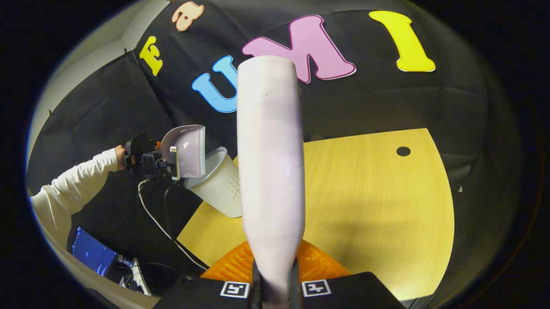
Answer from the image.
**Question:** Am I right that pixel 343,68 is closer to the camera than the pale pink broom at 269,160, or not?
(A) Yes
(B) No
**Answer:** (B) No

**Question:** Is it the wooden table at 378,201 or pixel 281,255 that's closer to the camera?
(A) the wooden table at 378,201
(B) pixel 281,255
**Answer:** (B) pixel 281,255

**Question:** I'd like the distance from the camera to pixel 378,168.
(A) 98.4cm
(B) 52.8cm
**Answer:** (B) 52.8cm

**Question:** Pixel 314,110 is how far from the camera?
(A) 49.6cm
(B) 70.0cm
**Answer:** (B) 70.0cm

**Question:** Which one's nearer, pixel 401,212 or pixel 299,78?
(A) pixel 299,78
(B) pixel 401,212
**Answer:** (B) pixel 401,212

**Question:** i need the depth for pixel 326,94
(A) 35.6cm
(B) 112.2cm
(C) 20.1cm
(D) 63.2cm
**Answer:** (D) 63.2cm

